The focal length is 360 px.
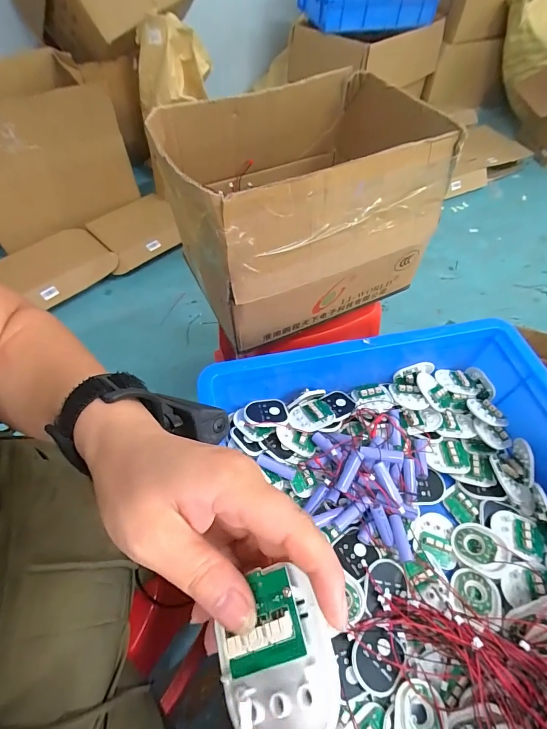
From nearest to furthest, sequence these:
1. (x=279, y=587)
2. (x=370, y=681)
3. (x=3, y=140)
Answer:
(x=279, y=587), (x=370, y=681), (x=3, y=140)

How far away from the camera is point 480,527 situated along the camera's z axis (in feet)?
1.37

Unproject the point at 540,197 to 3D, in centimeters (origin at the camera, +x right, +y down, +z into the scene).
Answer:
(119.2, -74.6, 162.1)

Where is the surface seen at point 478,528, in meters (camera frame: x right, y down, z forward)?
(0.238, 0.191, 0.419)

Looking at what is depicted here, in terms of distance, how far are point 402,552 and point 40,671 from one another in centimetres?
34.5

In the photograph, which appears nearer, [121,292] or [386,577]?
[386,577]

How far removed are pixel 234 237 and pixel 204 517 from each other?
326 mm

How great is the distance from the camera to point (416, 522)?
0.44m

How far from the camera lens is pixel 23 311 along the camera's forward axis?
0.911ft

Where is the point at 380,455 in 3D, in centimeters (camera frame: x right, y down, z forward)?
(12.6, 10.7, 42.3)

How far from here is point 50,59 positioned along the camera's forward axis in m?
1.42

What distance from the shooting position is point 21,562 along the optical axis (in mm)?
257

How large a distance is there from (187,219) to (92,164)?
1418 millimetres

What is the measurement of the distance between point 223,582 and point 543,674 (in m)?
0.37

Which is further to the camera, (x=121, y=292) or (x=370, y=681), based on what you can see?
(x=121, y=292)

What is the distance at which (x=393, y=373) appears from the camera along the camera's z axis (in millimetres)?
518

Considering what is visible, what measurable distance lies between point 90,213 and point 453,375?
169.7cm

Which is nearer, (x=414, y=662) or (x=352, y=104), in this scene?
(x=414, y=662)

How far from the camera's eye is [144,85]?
1519 millimetres

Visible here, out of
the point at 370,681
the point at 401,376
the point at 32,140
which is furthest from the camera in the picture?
the point at 32,140

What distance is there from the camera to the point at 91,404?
19.3 cm

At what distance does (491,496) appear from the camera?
445 mm

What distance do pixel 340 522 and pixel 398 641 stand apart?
0.12 m
